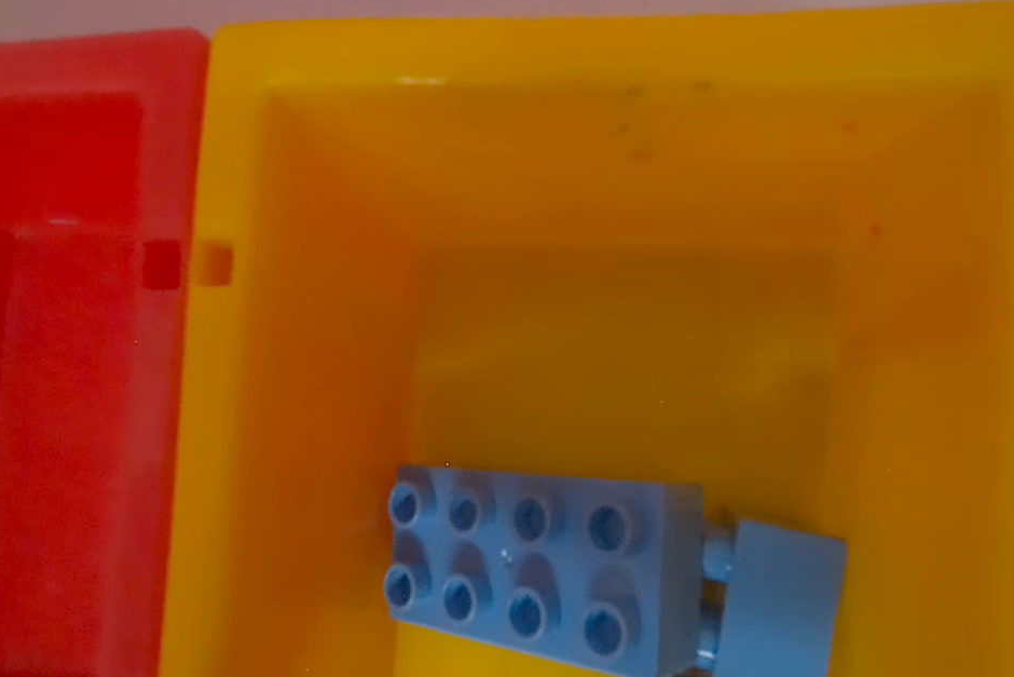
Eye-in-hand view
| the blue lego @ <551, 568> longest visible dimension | 6.1 cm |
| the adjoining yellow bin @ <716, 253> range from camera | 16.6 cm |
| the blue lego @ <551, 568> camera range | 13.5 cm |
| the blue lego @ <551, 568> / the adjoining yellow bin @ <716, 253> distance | 7.9 cm |
